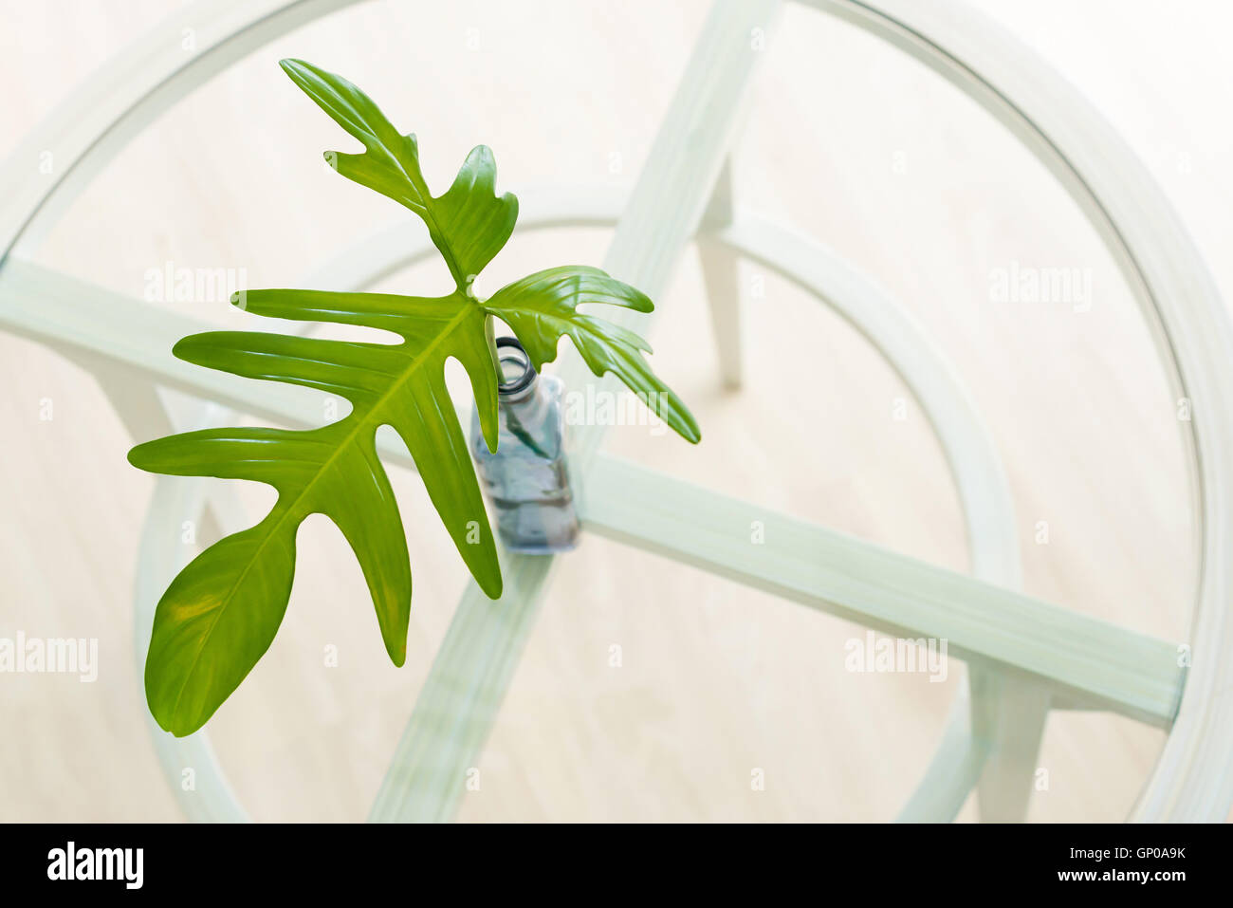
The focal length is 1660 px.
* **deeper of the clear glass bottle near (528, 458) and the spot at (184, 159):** the spot at (184, 159)
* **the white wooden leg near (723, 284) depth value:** 5 ft
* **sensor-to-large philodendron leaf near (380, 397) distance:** 3 ft
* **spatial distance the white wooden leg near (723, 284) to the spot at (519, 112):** 2 ft
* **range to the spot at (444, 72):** 7 ft
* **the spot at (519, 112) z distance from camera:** 7 ft
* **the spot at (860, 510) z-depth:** 6 ft
